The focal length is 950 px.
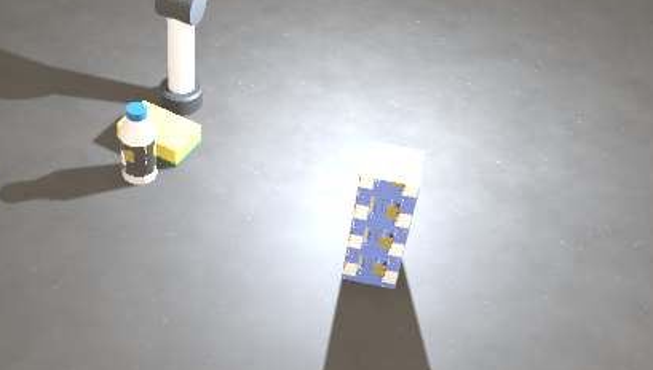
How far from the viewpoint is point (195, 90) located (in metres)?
1.538

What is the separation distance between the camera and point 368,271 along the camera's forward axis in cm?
130.3

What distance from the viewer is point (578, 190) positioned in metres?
1.506

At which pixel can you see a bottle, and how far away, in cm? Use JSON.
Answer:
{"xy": [138, 145], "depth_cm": 136.4}

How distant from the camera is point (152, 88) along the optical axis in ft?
5.204
